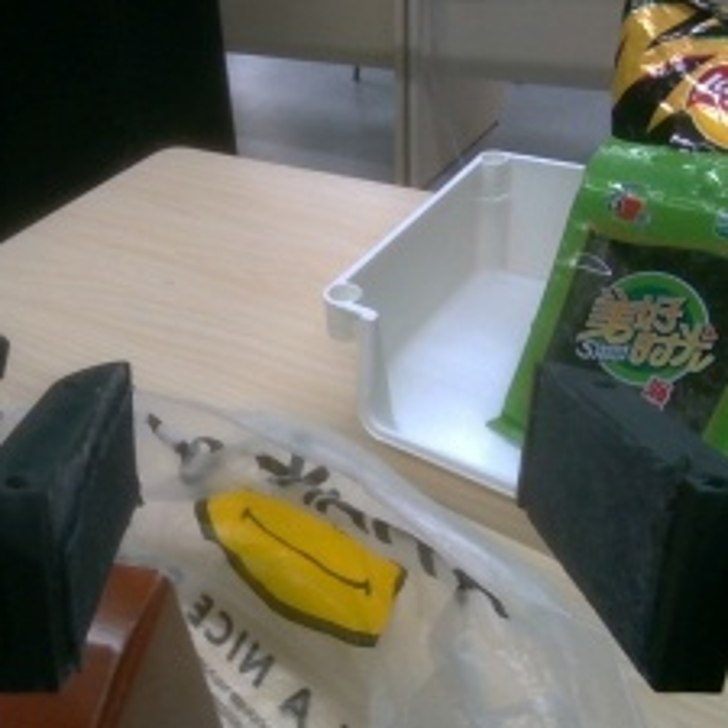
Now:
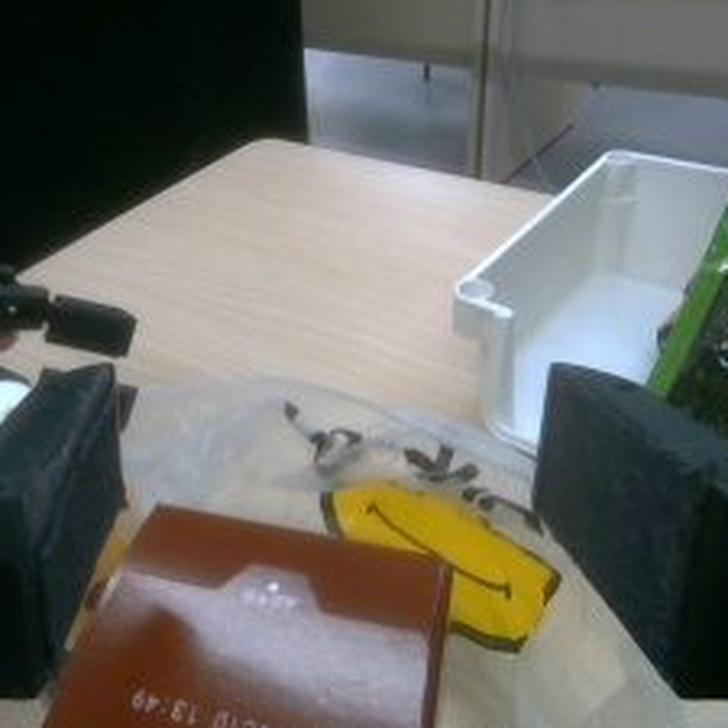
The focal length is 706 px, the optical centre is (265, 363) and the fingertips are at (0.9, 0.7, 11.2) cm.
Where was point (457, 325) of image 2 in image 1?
[331, 328]
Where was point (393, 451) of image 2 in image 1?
[246, 458]
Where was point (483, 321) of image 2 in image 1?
[353, 324]
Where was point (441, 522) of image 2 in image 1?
[308, 524]
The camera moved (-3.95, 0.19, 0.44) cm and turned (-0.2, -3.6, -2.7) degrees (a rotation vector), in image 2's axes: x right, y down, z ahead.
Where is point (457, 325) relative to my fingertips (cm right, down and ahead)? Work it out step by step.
Same point in image 1: (331, 328)
Lens distortion: small
With the camera's turn undone = (331, 328) rotated by (0.2, 3.6, 2.7) degrees = (378, 329)
Disparity in x = 378 - 457 = -79 px
Pixels from centre = 378 - 265 = 113 px
Depth = (focal length * move right - pixels from centre * move ahead) / disparity = (706 * (-3.95) - 113 * 0.44) / (-79) = (-2788.7 - 49.72) / (-79) = -2838.42 / (-79) = 35.9 cm
Right of the camera = (x - centre x) * depth / focal length = (457 - 265) * 35.9 / 706 = 9.8 cm
Down from the camera = (y - centre y) * depth / focal length = (325 - 363) * 35.9 / 706 = -1.9 cm
From the fingertips = (right, down, depth) - fingertips = (9.8, -1.9, 35.9) - (0.9, 0.7, 11.2) = (8.9, -2.6, 24.7) cm
Would the fingertips close on that exact spot? no
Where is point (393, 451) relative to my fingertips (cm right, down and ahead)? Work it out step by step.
Same point in image 1: (246, 458)
Lens distortion: small
With the camera's turn undone = (246, 458) rotated by (0.2, 3.6, 2.7) degrees = (286, 456)
Disparity in x = 286 - 393 = -107 px
Pixels from centre = 286 - 265 = 21 px
Depth = (focal length * move right - pixels from centre * move ahead) / disparity = (706 * (-3.95) - 21 * 0.44) / (-107) = (-2788.7 - 9.24) / (-107) = -2797.94 / (-107) = 26.1 cm
Right of the camera = (x - centre x) * depth / focal length = (393 - 265) * 26.1 / 706 = 4.7 cm
Down from the camera = (y - centre y) * depth / focal length = (451 - 363) * 26.1 / 706 = 3.3 cm
From the fingertips = (right, down, depth) - fingertips = (4.7, 3.3, 26.1) - (0.9, 0.7, 11.2) = (3.8, 2.6, 14.9) cm
Would the fingertips close on that exact spot? no
